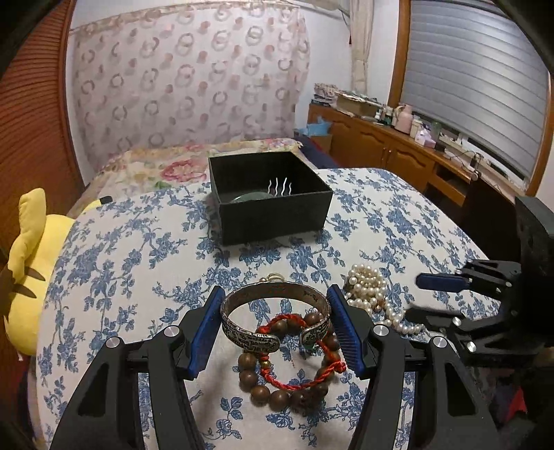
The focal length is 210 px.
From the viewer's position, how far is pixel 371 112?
1496mm

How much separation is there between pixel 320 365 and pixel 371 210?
253 mm

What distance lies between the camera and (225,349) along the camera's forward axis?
149 mm

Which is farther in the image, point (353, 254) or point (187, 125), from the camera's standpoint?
point (187, 125)

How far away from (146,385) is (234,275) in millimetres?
136

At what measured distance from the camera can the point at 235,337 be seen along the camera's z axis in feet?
0.30

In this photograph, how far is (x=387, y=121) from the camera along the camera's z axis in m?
1.50

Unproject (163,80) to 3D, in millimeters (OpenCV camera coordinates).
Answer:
(-994, -1360, 1293)

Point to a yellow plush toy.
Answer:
(29, 263)

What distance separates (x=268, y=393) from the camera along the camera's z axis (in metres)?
0.12

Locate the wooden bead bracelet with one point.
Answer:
(277, 391)

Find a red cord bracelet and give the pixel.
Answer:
(305,363)

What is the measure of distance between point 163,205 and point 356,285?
27.7 centimetres

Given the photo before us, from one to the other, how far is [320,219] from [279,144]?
1232mm

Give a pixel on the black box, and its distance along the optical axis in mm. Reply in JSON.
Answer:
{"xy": [274, 215], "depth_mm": 226}

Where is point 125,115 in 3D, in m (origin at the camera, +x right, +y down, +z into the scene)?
(-1.367, -1.082, 1.325)

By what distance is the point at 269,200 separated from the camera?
21.0 centimetres

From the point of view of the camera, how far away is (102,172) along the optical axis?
88.2 cm

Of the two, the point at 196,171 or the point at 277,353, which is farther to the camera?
the point at 196,171

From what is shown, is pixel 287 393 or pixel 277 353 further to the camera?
pixel 277 353

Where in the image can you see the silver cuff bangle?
(274, 317)

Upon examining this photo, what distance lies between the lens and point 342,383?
0.433 ft

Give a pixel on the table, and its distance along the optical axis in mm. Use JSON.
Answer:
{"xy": [114, 263], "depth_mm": 195}
